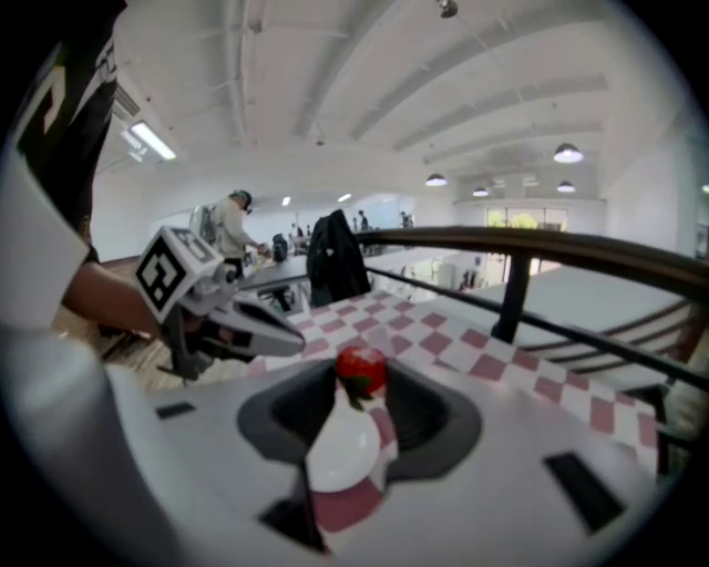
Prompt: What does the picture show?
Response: A fisheye view from a gripper over a red-and-white checkered tablecloth shows a red object with a green part, a white plate, another hand-held gripper on the left, and a large white room with people in the background.

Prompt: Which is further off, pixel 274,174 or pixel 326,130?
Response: pixel 274,174

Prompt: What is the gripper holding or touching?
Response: The gripper's dark fingers are around a red, strawberry-like object with a green leafy part.

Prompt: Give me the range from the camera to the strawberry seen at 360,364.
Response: 9.7cm

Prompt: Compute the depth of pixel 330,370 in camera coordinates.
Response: 9.8cm

